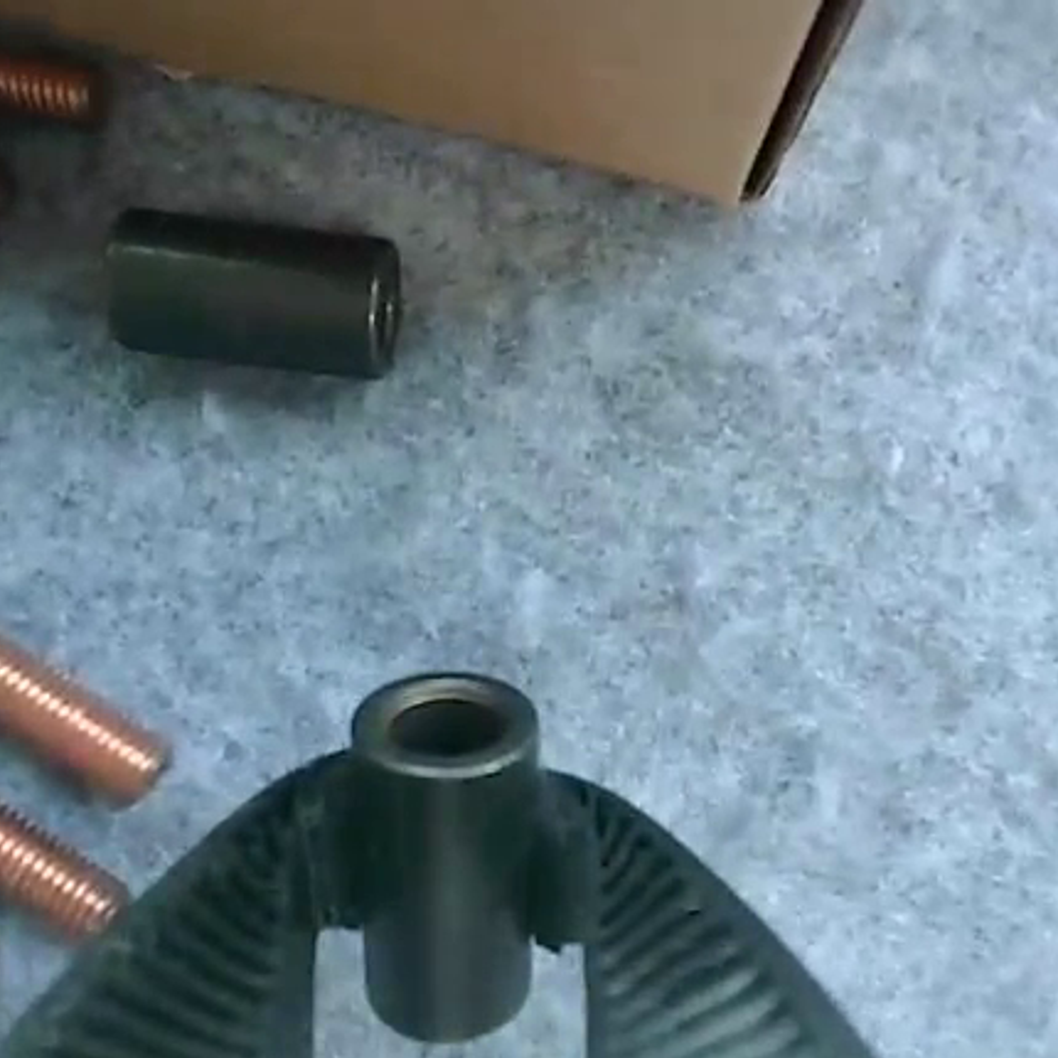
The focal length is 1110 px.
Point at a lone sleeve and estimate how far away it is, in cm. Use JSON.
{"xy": [254, 294], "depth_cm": 13.8}
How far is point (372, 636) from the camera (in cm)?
14.6
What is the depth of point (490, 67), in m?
0.130
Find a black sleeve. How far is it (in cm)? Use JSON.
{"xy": [441, 889], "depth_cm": 10.8}
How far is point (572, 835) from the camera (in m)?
0.111
